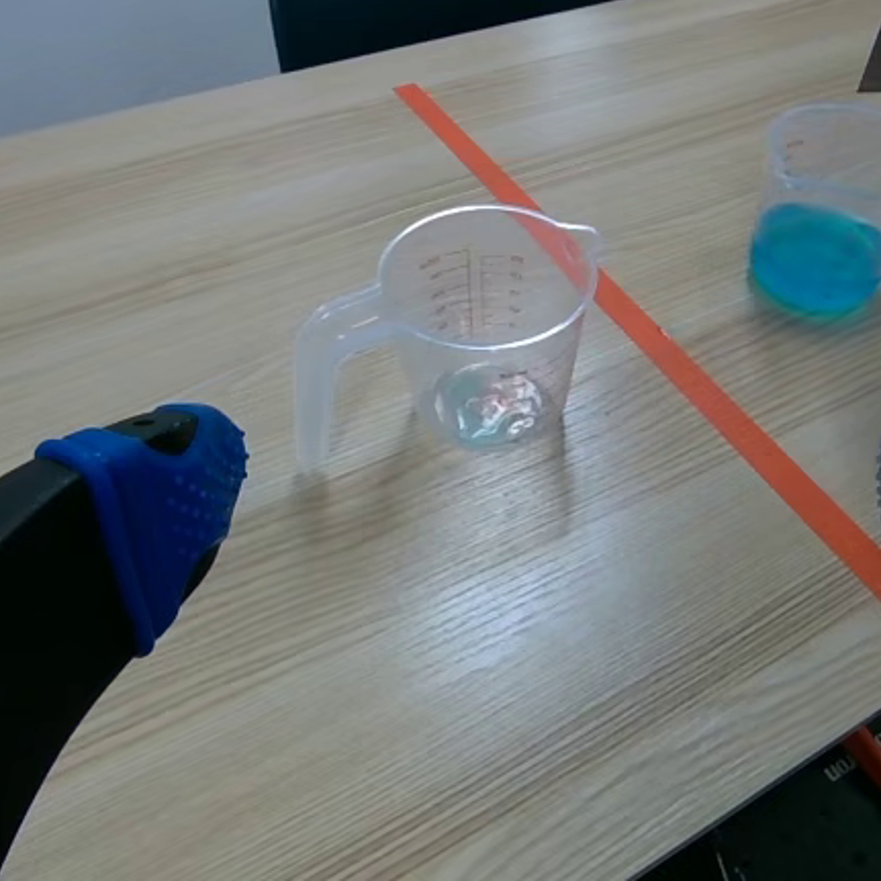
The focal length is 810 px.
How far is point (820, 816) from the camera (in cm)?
29.9
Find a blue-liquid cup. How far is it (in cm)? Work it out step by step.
Pixel: (812, 272)
Edges: (841, 314), (873, 108)
Size in pixels = sqrt((873 - 841)^2 + (314 - 108)^2) = 208 px
Actual size: about 11.5 cm
Distance = focal length * actual size / size in pixels = 810 * 11.5 / 208 = 44.8 cm
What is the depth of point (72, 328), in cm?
45.0
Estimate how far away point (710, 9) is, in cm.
75.1
